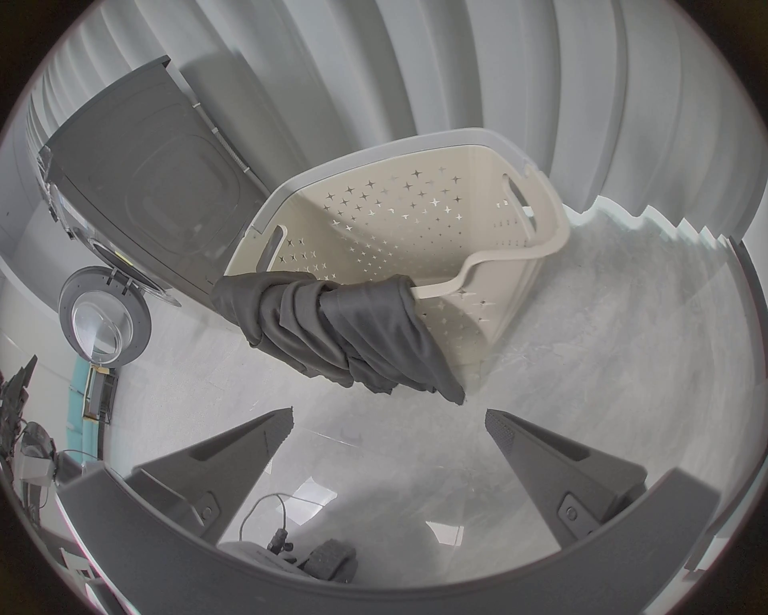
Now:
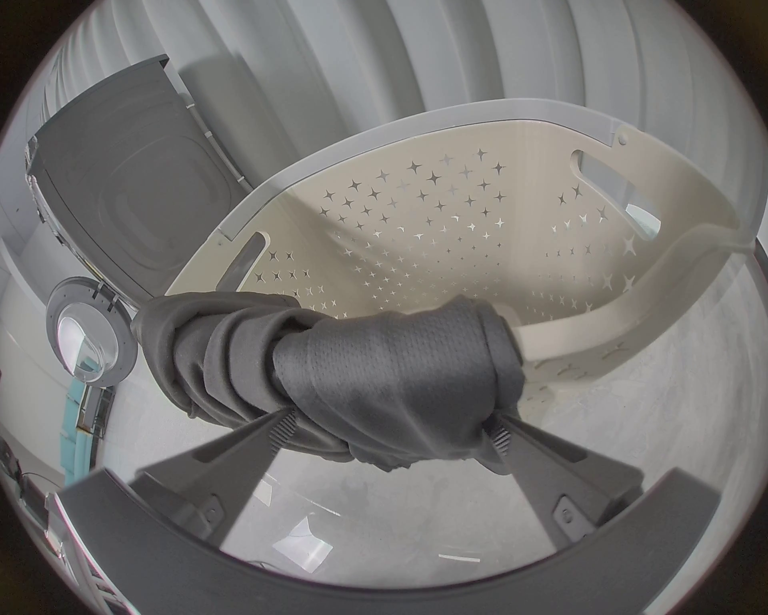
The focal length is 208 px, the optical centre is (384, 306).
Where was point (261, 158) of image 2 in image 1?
[264, 149]
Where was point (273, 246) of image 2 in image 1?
[289, 235]
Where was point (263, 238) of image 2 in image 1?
[281, 230]
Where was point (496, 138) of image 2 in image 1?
[453, 158]
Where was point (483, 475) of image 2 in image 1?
[445, 405]
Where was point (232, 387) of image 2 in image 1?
[297, 321]
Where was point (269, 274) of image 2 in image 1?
[288, 256]
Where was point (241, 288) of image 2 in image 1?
[271, 268]
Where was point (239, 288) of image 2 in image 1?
[269, 268]
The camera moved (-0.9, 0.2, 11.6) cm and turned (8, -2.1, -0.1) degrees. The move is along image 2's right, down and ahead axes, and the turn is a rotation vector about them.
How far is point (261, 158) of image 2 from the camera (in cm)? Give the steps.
Match in image 1: (264, 149)
Lens distortion: too large to triangulate
Depth by eye ≈ 47.7 cm
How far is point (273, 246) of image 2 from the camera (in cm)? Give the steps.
Match in image 1: (289, 235)
Lens distortion: too large to triangulate
Depth by eye ≈ 25.6 cm
